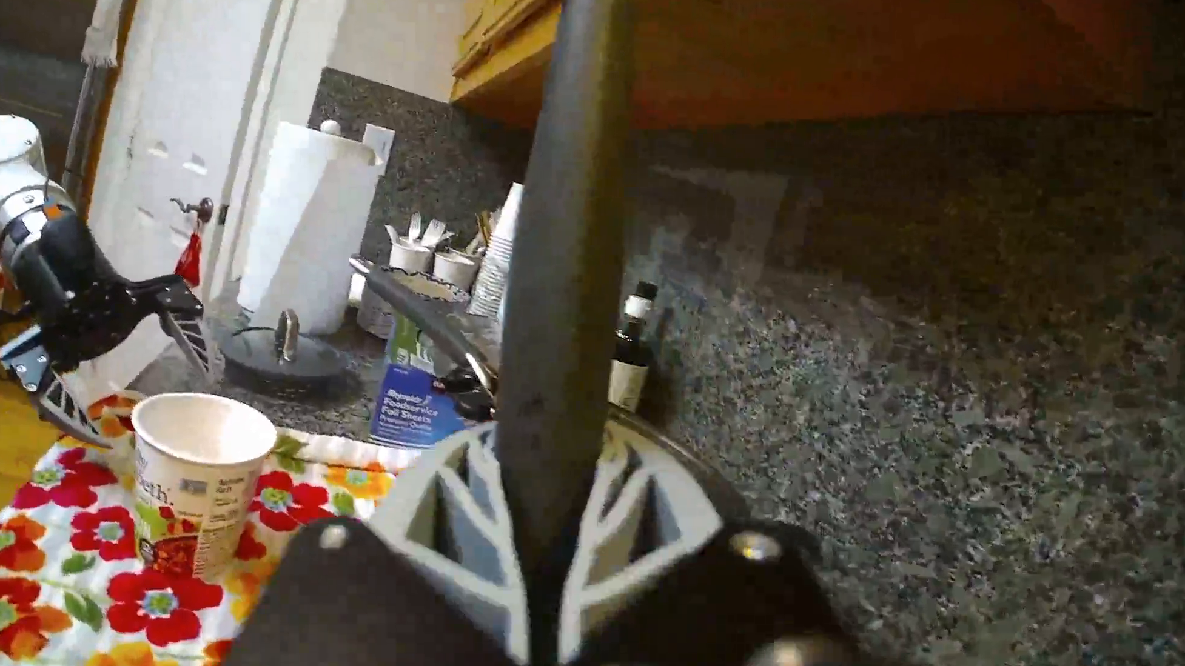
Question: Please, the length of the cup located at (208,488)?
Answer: 11.6 centimetres

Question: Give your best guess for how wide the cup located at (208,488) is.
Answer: 7.0 centimetres

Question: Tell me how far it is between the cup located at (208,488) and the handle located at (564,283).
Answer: 33.3 centimetres

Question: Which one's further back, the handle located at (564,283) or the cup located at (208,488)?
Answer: the cup

